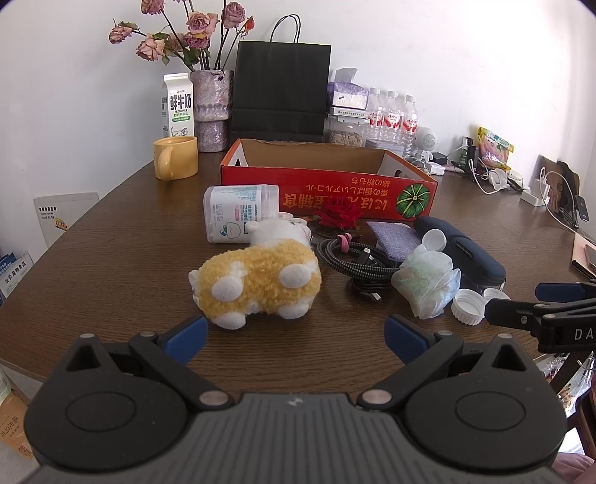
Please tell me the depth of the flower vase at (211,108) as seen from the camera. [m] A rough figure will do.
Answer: 0.66 m.
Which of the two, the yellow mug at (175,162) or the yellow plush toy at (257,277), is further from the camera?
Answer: The yellow mug.
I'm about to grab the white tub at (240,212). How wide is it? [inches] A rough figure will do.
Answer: 3 in.
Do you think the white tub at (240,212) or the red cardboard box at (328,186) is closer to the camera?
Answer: The white tub.
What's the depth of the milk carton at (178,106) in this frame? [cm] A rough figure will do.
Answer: 60 cm.
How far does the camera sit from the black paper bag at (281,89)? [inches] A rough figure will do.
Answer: 26 in.
